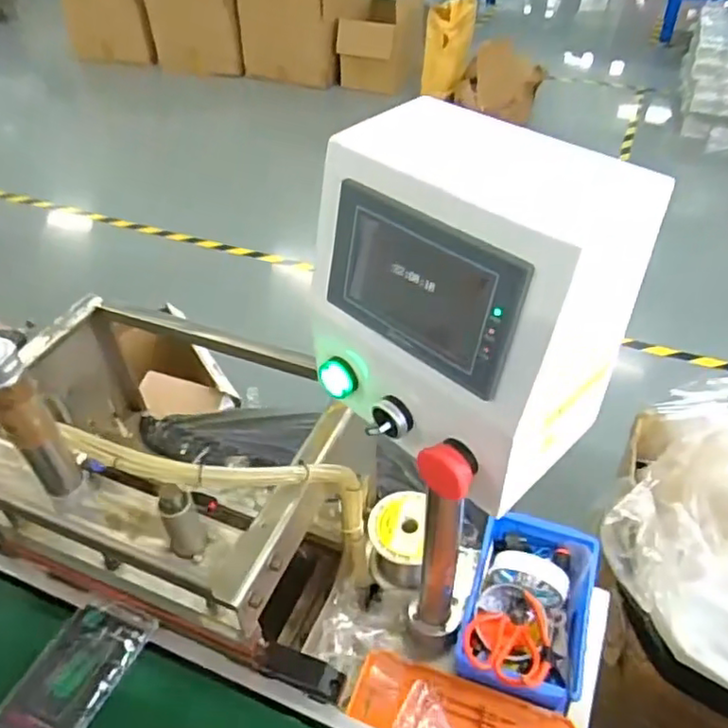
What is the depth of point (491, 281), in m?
0.358
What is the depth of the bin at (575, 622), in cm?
75.0
